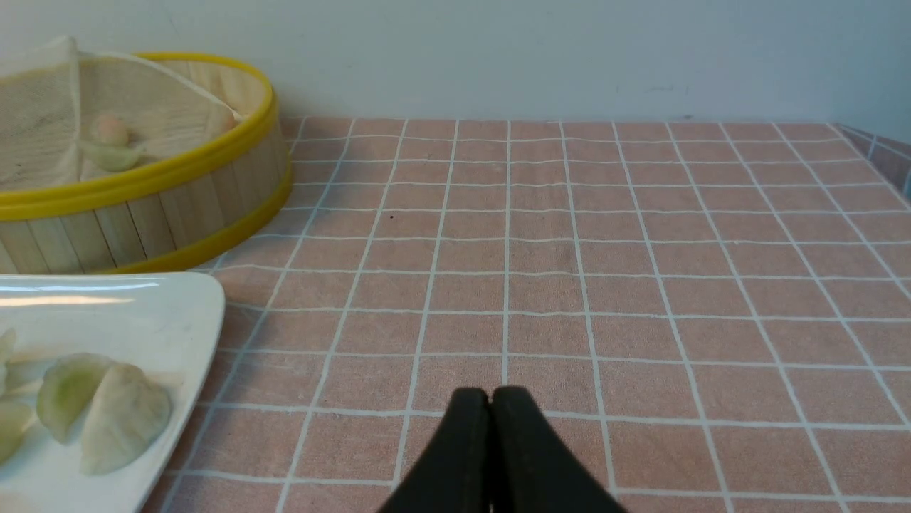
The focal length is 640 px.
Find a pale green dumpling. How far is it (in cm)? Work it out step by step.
Location: (74, 376)
Opposite edges: (43, 425), (88, 353)
Span in pixels = sqrt((88 - 43)^2 + (425 - 353)^2) = 85 px
Physical span: about 3.9 cm
Distance = focal length * physical span / span in pixels = 640 * 3.9 / 85 = 29.4 cm
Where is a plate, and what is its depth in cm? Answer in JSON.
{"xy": [140, 318], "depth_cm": 37.1}
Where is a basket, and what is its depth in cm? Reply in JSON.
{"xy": [150, 219], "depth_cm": 39.7}
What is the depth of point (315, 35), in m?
0.58
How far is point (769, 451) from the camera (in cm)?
29.5
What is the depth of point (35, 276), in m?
0.38
